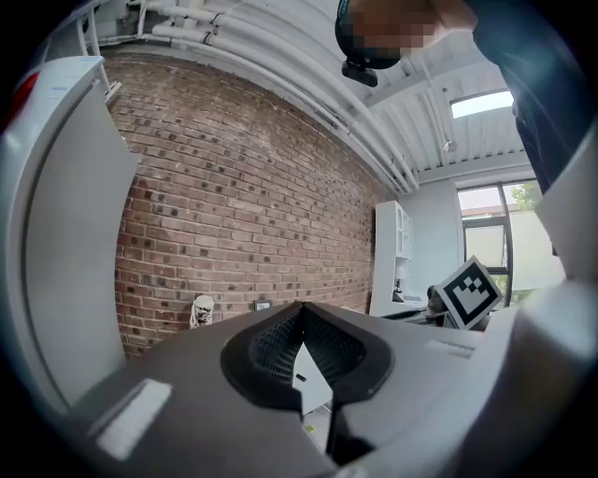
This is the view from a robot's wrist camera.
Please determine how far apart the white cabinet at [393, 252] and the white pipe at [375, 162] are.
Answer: Straight line: 125.1 centimetres.
